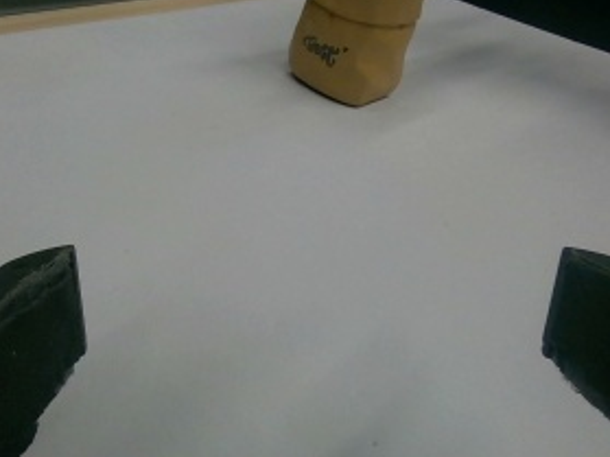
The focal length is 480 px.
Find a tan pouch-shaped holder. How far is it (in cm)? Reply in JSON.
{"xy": [357, 25], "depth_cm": 30.6}
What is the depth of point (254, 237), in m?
0.227
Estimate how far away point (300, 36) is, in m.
0.343
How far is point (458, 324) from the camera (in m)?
0.206
